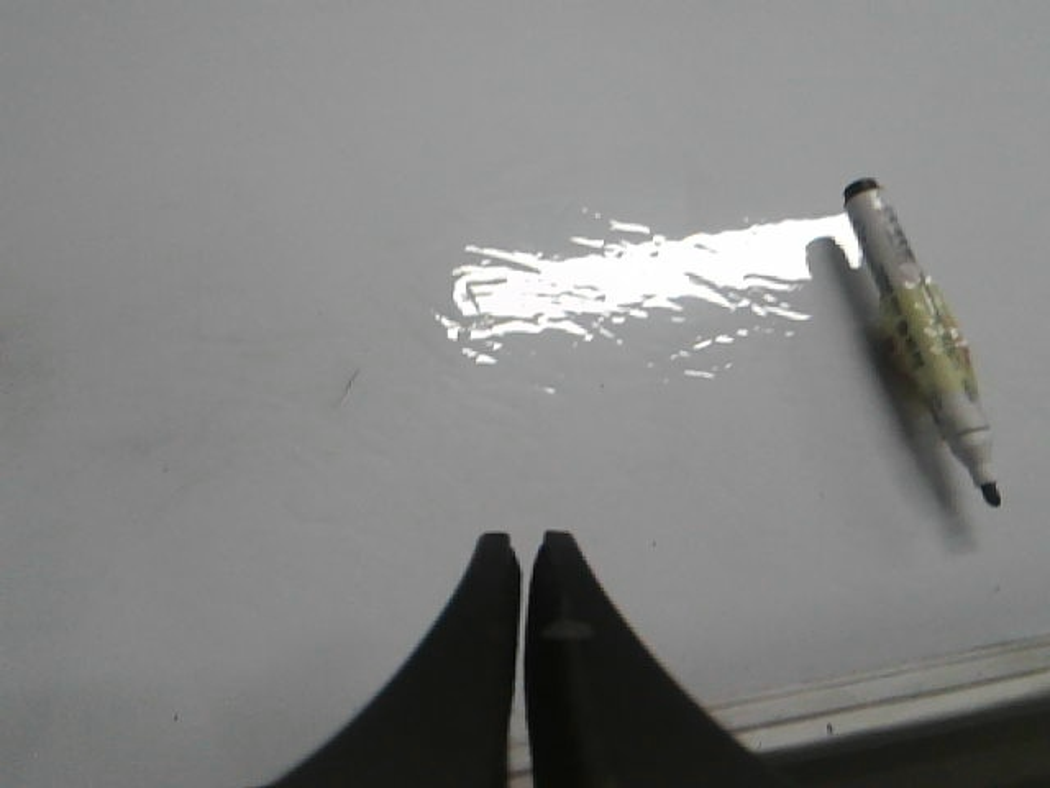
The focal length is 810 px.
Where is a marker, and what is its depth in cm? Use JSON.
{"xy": [927, 345], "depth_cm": 28.2}
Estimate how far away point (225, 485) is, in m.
0.275
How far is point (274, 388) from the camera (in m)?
0.291
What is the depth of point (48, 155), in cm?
32.6
